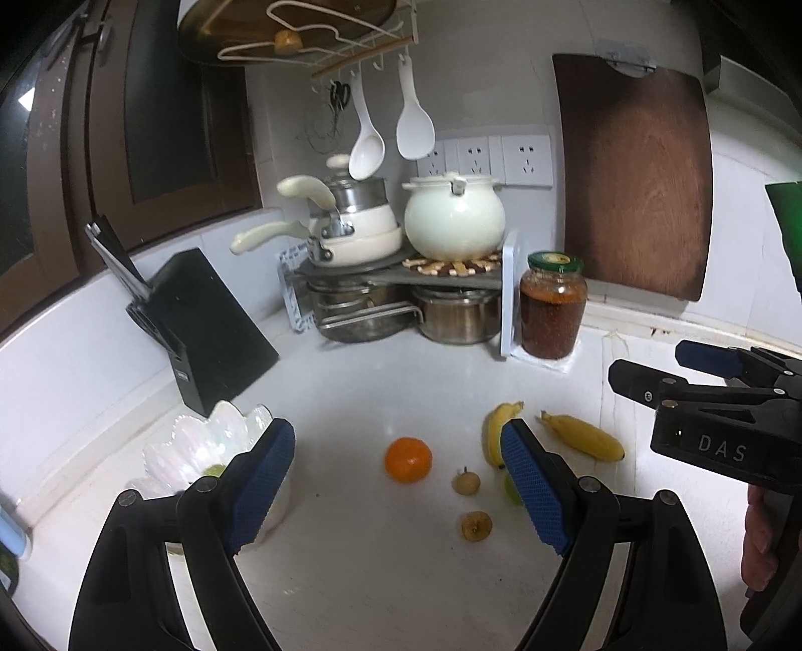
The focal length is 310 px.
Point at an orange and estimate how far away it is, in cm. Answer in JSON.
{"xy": [407, 459], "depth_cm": 26.8}
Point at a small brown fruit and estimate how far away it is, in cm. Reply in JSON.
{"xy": [474, 525], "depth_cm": 20.9}
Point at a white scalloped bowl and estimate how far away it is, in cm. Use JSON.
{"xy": [199, 446], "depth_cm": 29.3}
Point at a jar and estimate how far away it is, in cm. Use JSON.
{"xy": [552, 286], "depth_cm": 37.0}
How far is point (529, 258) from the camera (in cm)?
39.1
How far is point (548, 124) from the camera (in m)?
0.37
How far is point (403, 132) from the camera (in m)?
0.41
